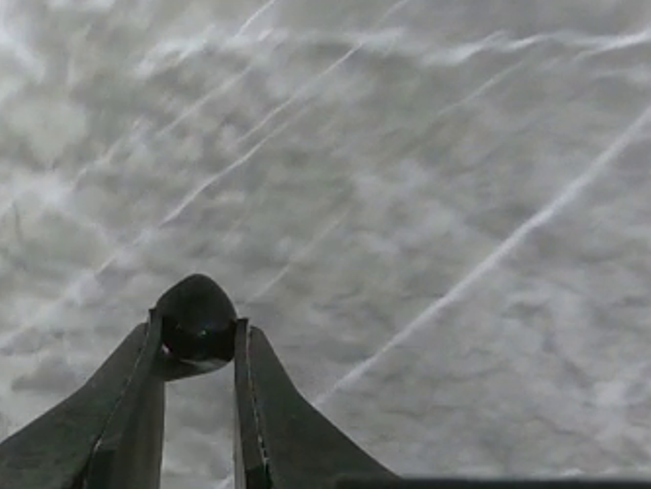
Q: What depth does the camera see the spot at (380, 147) at? Roughly is fine.
A: 23 centimetres
Q: What depth does the camera see the spot at (43, 478) at? Roughly is fine.
A: 7 centimetres
Q: What depth does the camera see the spot at (32, 405) at? Roughly is fine.
A: 20 centimetres
Q: What depth does the camera see the spot at (321, 460) at? Roughly is fine.
A: 8 centimetres
Q: What depth does the camera see the spot at (145, 486) at? Roughly is fine.
A: 11 centimetres
